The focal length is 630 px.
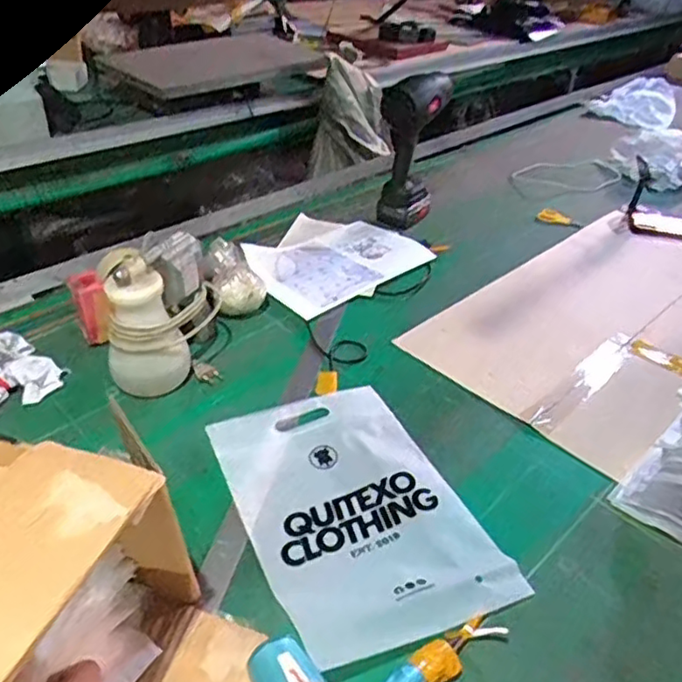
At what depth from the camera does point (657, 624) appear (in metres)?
0.643

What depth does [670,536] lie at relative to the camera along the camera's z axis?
2.351 feet

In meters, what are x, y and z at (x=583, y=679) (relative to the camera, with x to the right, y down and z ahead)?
(0.230, 0.321, 0.597)

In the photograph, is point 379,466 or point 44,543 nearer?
point 44,543

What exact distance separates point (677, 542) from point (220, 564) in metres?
0.511

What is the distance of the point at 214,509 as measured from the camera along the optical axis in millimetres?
732

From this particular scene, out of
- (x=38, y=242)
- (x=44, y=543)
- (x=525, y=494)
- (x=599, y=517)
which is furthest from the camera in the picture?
(x=38, y=242)

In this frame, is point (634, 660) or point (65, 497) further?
point (634, 660)

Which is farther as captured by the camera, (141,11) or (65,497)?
(141,11)

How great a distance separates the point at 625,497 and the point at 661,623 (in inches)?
5.81

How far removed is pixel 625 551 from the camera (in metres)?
0.704

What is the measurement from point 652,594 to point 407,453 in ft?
1.013

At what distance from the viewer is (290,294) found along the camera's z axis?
1.074 m

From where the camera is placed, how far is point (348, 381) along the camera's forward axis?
0.940 meters

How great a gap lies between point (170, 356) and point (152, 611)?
1.131ft

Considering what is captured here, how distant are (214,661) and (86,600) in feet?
0.450

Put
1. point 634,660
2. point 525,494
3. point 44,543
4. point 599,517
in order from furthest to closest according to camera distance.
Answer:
1. point 525,494
2. point 599,517
3. point 634,660
4. point 44,543

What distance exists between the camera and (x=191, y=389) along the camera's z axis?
0.883m

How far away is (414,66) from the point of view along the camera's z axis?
2.576 m

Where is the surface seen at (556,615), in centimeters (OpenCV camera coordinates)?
(21.9, 27.9, 63.9)

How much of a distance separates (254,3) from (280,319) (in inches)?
71.52

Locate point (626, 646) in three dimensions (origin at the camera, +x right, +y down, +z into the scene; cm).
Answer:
(28.2, 30.2, 62.2)

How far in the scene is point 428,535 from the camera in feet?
2.341
